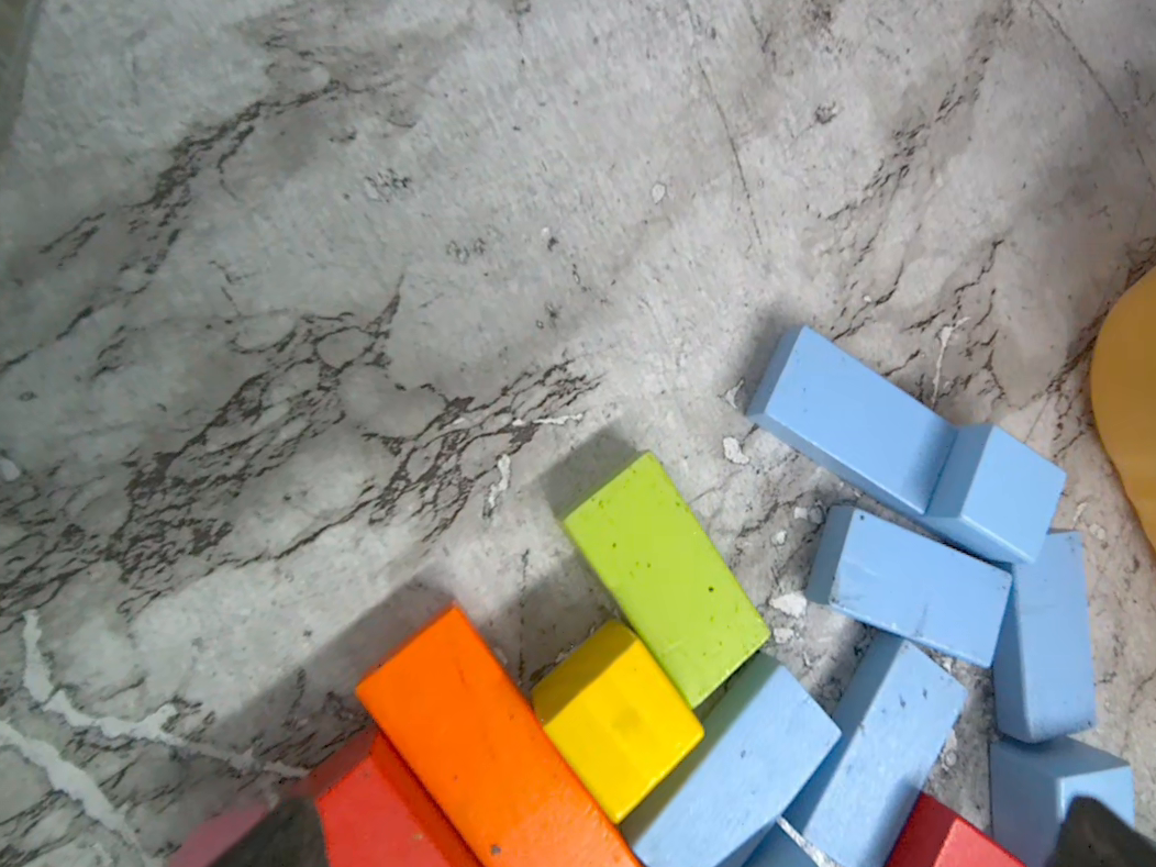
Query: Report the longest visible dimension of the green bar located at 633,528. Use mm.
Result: approximately 59 mm
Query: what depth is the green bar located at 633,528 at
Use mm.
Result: approximately 192 mm
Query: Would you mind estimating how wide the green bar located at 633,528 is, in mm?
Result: approximately 29 mm
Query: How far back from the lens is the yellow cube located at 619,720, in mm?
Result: approximately 174 mm
